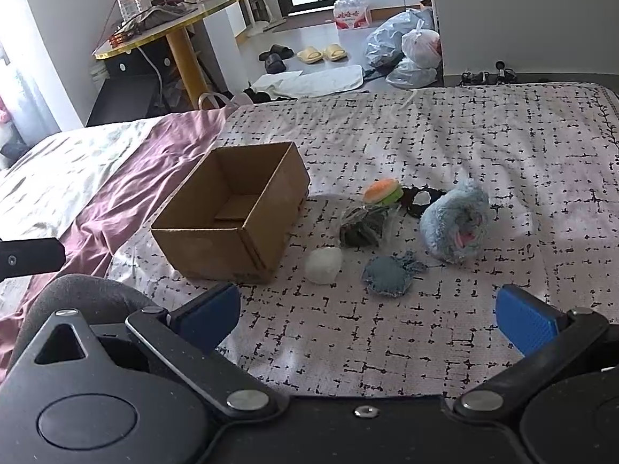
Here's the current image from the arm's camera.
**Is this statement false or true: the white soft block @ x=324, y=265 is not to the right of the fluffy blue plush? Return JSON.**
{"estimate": "true"}

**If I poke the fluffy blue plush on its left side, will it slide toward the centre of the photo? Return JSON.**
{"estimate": "no"}

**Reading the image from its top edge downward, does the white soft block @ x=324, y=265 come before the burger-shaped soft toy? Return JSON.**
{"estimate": "no"}

